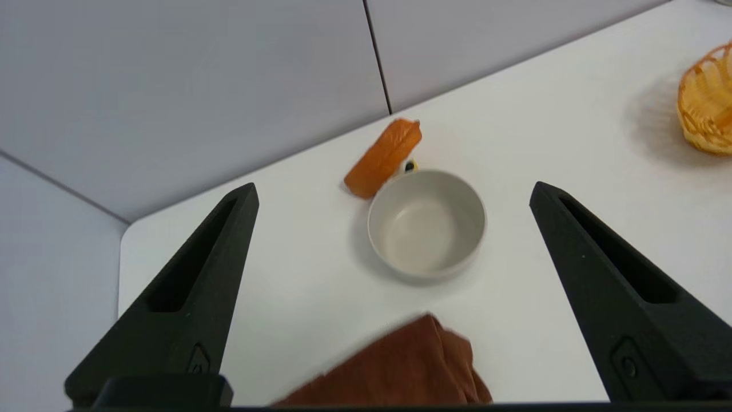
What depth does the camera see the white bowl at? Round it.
41 cm
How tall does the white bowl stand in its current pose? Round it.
4 cm
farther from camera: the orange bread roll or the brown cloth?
The orange bread roll
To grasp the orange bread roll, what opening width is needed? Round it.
4 cm
